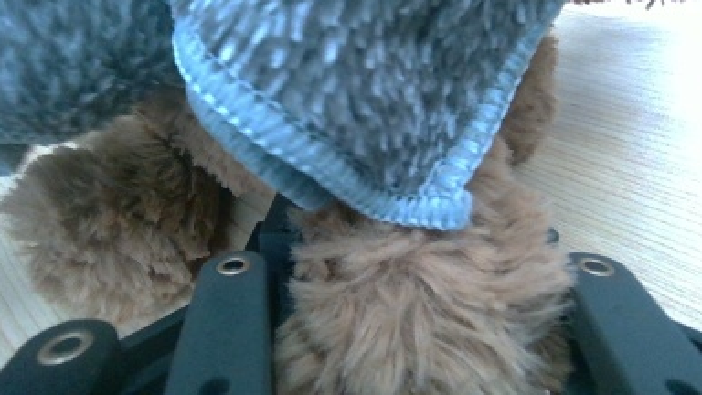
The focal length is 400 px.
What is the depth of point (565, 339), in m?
0.064
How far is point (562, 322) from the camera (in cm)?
6.4
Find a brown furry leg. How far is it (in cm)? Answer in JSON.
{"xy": [425, 319], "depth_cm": 6.0}
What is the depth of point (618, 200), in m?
0.127
